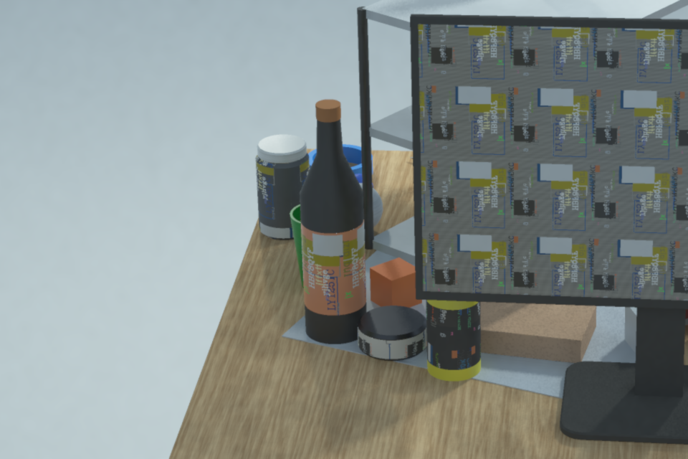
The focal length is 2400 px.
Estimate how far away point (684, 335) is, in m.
2.722
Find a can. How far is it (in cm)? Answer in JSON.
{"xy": [392, 333], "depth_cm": 286.7}
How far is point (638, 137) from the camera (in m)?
2.613
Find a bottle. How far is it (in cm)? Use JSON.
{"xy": [454, 339], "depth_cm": 280.3}
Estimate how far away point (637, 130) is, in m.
2.610
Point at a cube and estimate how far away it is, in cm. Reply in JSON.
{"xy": [393, 284], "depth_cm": 297.1}
